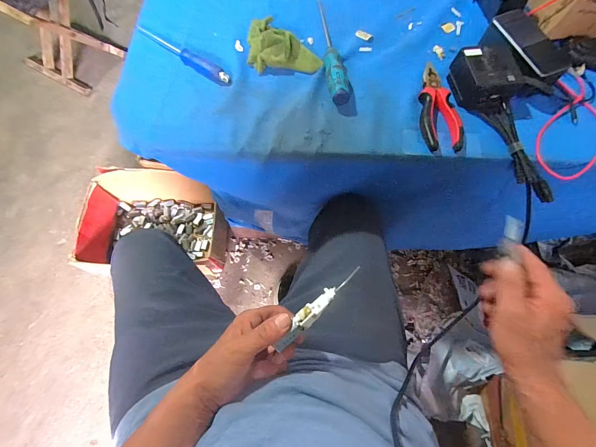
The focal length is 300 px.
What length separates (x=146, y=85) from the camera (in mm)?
448

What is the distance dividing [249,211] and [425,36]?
0.490 metres

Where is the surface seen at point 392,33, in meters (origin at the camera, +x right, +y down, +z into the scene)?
(0.161, -0.324, 0.512)

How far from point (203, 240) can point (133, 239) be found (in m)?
0.497

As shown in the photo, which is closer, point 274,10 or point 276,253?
point 274,10

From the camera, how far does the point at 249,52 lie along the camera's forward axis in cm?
47.9

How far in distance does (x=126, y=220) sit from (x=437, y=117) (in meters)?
0.995

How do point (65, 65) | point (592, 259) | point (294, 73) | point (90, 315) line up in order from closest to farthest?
point (294, 73), point (592, 259), point (90, 315), point (65, 65)

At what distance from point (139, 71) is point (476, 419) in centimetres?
112.8

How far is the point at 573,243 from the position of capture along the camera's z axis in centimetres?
81.8

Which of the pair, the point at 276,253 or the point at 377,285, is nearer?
the point at 377,285

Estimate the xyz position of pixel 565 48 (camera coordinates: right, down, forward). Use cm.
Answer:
(44.7, -29.3, 50.0)

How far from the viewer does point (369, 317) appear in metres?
0.455

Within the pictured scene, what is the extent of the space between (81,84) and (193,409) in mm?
1447

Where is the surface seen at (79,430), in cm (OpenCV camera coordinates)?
(-59.0, 55.9, 80.9)

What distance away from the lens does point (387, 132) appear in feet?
1.444

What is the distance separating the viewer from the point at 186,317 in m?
0.448

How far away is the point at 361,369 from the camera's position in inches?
14.55

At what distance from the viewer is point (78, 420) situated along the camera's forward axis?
0.814 meters

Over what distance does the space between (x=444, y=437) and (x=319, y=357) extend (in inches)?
29.34

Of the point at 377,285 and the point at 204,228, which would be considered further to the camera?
the point at 204,228

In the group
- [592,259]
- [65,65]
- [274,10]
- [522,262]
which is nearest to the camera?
[522,262]

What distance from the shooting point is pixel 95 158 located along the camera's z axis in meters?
1.141
